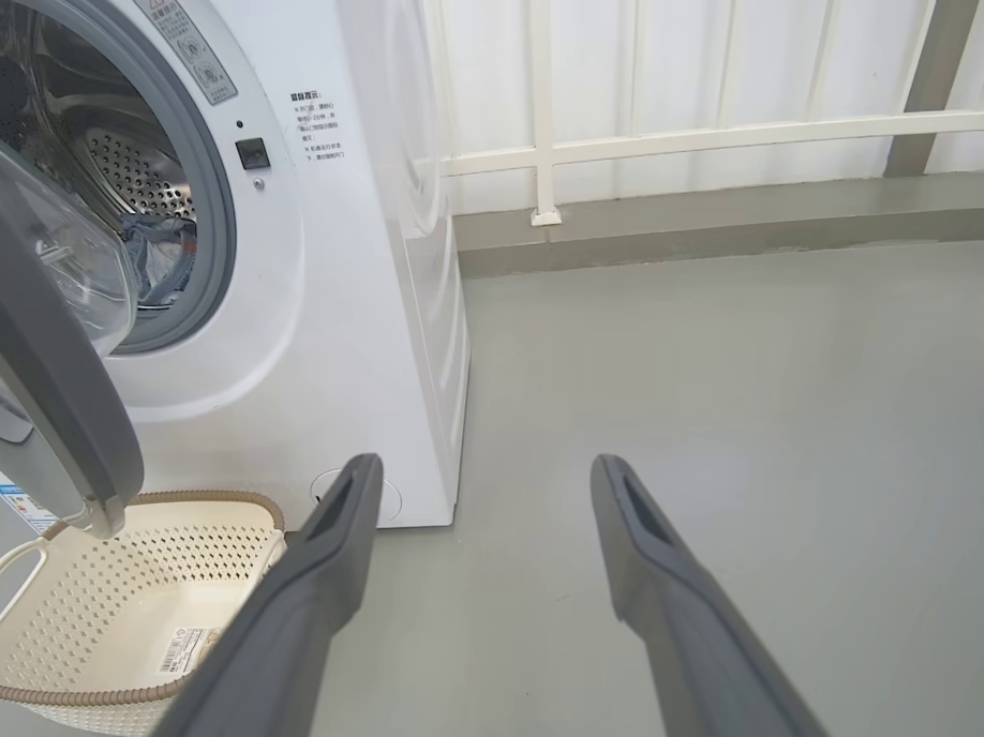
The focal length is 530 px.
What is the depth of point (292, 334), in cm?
45.9
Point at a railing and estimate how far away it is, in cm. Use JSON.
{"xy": [476, 164], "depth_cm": 111.9}
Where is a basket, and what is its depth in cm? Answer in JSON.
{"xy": [90, 649], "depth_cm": 55.6}
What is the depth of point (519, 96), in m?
1.071
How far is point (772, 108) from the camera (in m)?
1.070
